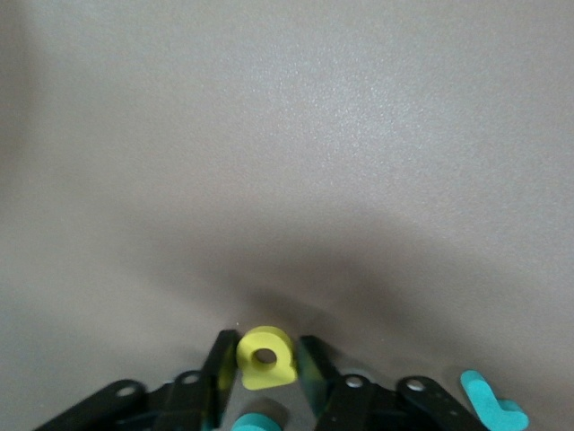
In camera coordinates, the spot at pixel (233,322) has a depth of 0.156 metres.
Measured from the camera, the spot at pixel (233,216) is 0.151 metres away.
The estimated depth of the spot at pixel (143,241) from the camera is 0.158 metres.
